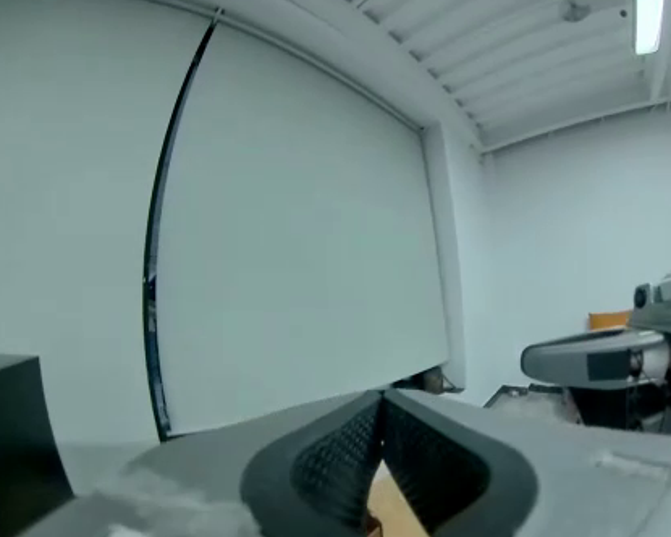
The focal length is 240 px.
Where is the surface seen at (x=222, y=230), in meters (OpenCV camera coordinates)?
(-0.462, -0.152, 0.956)

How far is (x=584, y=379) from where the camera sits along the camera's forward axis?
0.097 m

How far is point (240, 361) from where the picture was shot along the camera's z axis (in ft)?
3.096

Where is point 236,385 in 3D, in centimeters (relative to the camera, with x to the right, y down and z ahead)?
(-41.0, 47.3, 92.2)

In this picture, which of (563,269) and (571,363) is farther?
(563,269)

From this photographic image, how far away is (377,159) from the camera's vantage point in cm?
151.7

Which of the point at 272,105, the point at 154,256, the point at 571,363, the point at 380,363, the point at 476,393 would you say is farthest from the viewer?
the point at 476,393

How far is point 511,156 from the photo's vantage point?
2.099 meters

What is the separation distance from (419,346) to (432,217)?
1.015m

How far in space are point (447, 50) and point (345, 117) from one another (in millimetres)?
989

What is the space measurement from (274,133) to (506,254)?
2422 millimetres

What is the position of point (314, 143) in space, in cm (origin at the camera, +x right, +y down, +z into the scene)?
(-12.8, -68.2, 124.3)

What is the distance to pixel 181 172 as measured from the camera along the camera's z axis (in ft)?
2.849

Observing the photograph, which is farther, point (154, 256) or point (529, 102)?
point (529, 102)

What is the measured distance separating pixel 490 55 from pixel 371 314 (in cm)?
211.0

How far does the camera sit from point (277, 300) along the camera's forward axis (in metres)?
1.062

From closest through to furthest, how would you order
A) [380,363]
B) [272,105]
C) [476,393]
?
[272,105] → [380,363] → [476,393]

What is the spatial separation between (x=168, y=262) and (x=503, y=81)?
8.645 ft

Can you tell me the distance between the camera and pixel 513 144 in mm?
2075

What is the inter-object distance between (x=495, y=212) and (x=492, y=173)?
467 mm

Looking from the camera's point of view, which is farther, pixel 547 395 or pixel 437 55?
pixel 547 395

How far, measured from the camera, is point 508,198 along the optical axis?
2.149 meters

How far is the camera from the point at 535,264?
6.384 ft
